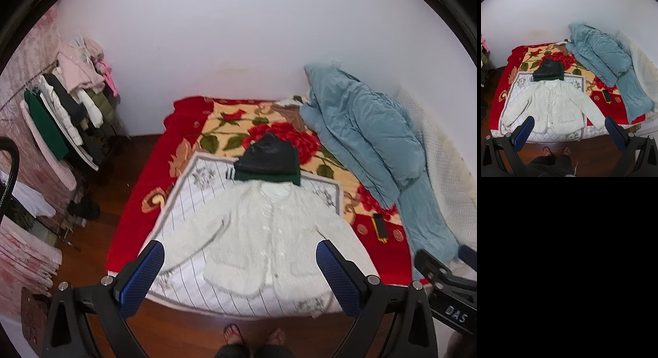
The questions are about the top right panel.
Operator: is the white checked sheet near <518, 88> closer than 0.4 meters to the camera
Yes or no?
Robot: No.
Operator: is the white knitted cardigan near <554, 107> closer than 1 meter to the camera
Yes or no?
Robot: Yes.
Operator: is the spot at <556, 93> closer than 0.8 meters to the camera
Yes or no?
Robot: Yes.
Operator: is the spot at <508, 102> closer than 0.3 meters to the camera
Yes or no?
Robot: No.
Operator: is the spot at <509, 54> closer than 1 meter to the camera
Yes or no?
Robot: No.
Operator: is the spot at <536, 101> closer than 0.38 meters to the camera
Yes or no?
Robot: No.
